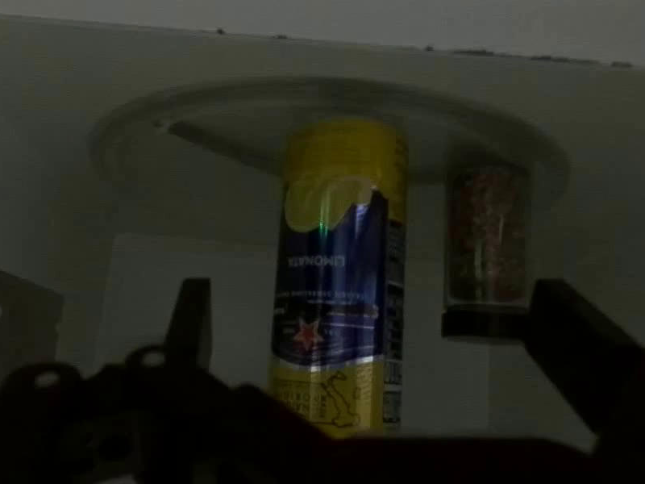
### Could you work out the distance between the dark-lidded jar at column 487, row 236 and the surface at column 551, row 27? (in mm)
Around 110 mm

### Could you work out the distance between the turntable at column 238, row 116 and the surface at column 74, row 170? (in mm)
Around 144 mm

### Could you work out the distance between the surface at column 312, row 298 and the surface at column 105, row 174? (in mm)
Around 192 mm

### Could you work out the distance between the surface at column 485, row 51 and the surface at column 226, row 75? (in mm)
Around 104 mm

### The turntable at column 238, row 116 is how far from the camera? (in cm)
Around 28.8 cm

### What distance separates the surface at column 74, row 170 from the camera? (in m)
Around 0.368 m

